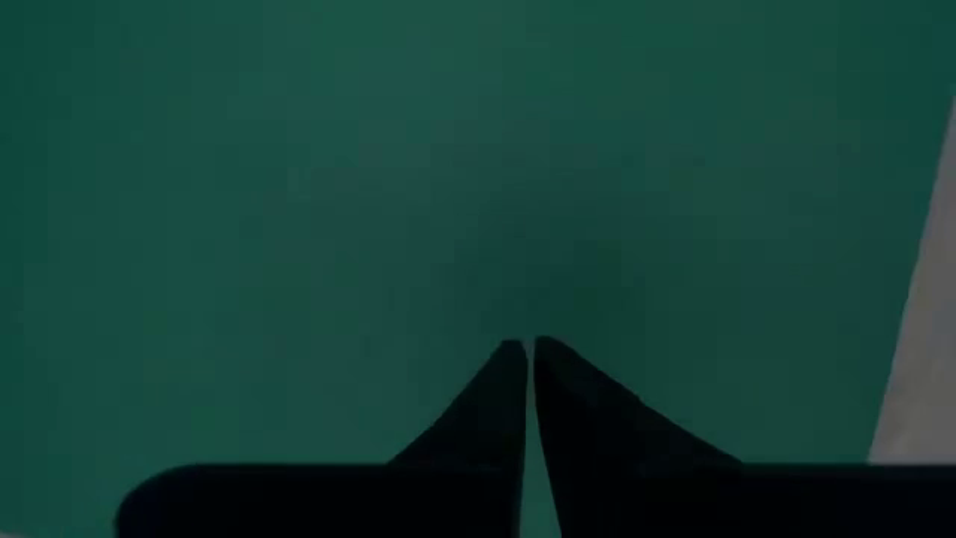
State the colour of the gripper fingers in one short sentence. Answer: The gripper fingers are black.
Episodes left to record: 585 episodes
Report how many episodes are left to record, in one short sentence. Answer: There are 585 episodes left to record.
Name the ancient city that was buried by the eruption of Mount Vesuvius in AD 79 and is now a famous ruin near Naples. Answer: Pompeii
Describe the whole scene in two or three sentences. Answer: The view is dim and somewhat blurry, with a plain green surface filling most of it. Two dark, tapered gripper fingers reach up from the bottom and nearly meet at their tips. A pale greyish area shows along the right edge.
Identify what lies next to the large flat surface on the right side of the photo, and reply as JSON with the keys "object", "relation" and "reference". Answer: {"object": "pale greyish area", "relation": "next to", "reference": "green surface"}
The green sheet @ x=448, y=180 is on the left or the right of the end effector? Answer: Left.
